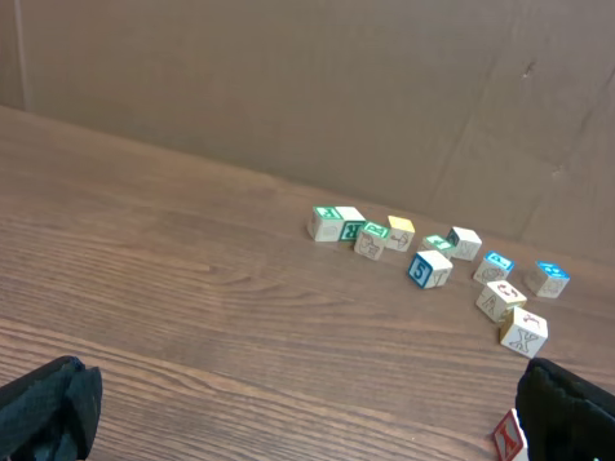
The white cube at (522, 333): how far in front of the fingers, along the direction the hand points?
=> 237 millimetres
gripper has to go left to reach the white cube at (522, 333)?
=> no
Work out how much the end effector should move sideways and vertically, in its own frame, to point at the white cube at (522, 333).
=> right by 214 millimetres and down by 182 millimetres
